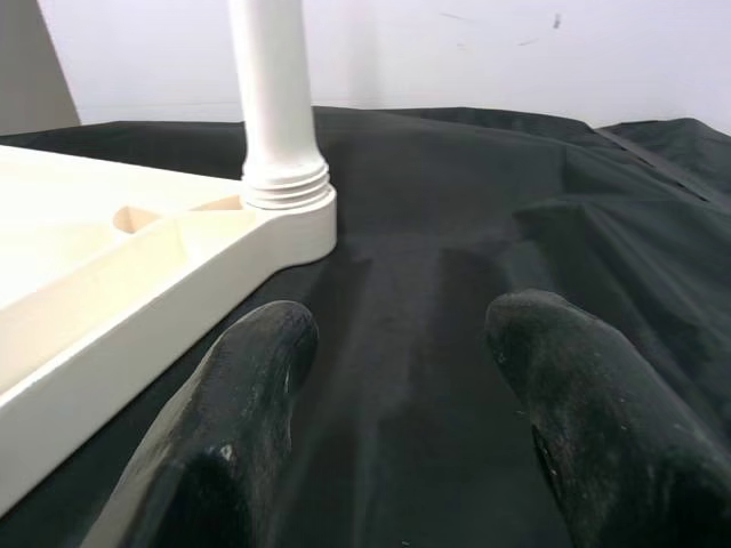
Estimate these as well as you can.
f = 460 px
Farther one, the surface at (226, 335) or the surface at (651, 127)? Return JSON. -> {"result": "surface at (651, 127)"}
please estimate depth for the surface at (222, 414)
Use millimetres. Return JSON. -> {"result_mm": 62}
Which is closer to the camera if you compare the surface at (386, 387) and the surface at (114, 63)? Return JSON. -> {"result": "surface at (386, 387)"}
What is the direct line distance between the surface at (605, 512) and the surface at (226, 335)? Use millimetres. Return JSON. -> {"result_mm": 63}
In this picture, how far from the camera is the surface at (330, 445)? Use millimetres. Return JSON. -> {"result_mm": 158}
